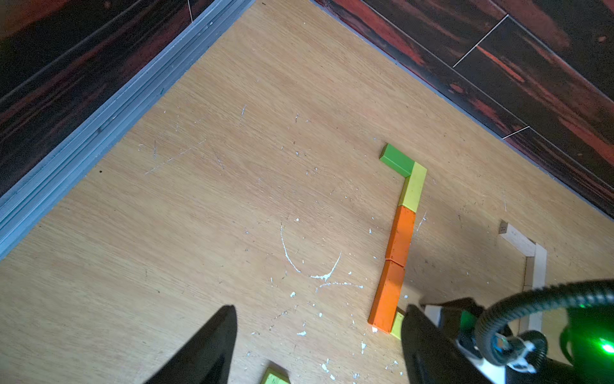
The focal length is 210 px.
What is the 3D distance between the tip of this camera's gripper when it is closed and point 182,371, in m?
0.051

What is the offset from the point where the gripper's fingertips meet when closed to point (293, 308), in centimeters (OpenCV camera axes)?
(-2.7, 8.9, 18.6)

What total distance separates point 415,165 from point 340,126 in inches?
6.06

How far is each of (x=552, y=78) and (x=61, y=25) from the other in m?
0.730

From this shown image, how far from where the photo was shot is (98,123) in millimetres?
292

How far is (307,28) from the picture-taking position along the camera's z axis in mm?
433

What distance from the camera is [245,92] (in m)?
0.347

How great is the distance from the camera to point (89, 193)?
9.77 inches

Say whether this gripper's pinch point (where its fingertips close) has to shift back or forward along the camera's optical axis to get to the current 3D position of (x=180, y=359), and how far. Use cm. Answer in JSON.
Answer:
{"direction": "back", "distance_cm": 3.1}

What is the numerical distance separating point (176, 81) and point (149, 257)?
0.235 meters

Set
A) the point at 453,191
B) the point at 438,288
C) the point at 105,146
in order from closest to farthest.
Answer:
the point at 105,146, the point at 438,288, the point at 453,191

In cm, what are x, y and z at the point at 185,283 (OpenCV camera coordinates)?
(-15.2, 9.9, 25.3)

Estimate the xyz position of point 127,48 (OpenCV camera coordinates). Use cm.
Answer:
(-26.4, -19.2, 30.2)

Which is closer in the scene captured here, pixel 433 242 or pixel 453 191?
pixel 433 242

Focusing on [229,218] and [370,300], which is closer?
[229,218]

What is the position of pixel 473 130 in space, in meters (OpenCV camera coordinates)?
(0.368, -0.138, 0.499)

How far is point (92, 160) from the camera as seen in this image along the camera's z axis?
0.263m

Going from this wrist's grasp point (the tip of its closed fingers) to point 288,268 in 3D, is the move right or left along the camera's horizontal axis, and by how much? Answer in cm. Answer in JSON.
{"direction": "left", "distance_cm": 3.6}

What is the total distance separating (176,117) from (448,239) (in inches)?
18.88

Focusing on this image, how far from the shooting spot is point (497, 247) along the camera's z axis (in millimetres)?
420

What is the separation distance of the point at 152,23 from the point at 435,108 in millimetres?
539

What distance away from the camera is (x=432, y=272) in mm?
360

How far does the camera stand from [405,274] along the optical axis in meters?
0.345

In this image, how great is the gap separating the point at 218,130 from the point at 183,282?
7.66 inches

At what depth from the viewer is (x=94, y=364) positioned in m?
0.213

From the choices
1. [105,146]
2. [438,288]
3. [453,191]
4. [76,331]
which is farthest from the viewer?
[453,191]

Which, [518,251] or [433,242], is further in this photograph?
[518,251]
